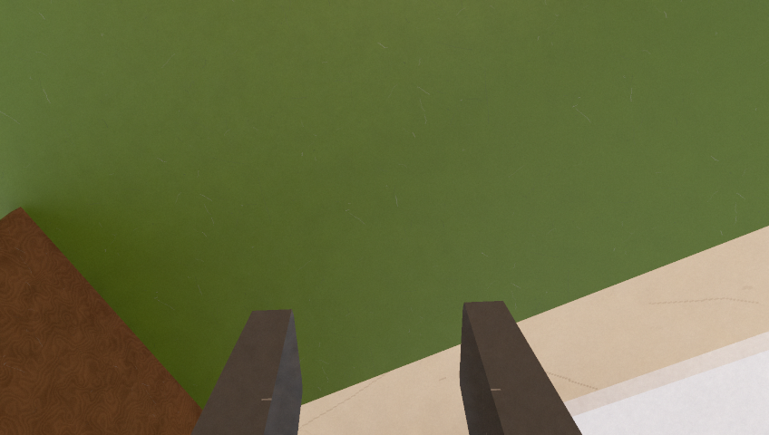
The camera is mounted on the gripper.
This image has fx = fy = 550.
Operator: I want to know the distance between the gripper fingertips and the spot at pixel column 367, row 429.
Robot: 4.5 cm
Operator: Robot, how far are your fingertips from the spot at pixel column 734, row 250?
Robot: 8.0 cm
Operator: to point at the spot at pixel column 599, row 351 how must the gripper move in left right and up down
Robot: right by 4.4 cm, then down by 1.7 cm
